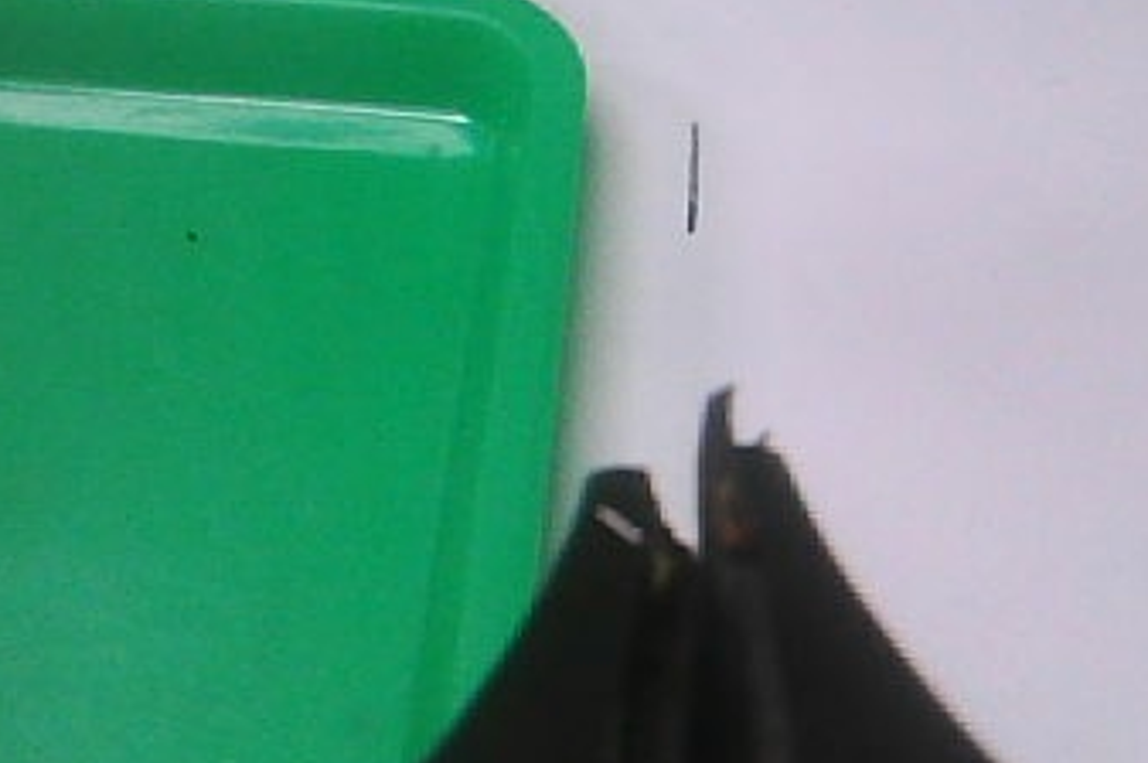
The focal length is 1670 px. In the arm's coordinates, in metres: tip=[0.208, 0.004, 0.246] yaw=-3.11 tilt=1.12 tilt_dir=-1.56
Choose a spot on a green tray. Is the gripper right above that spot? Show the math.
Green tray: pixel (76, 318)
Where the gripper would land: below the image
Error right in the image: about -0.135 m
Error up in the image: about 0.183 m
Image right, in the arm's axes = (cos(yaw), sin(yaw)) = (cos(-3.11), sin(-3.11)) = (-1.000, -0.032)
Image up, in the arm's axes = (-sin(yaw), cos(yaw)) = (0.032, -1.000)
Move = error right * image right + error up * image up = -0.135 * (-1.000, -0.032) + 0.183 * (0.032, -1.000) = (0.141, -0.179) m
Target = tip + move = (0.208, 0.004) + (0.141, -0.179) = (0.349, -0.175) m
Distance to move = sqrt(0.141^2 + (-0.179)^2) = 0.228 m
Lined up (within 0.02 m)? 0.228 >= 0.02, so no
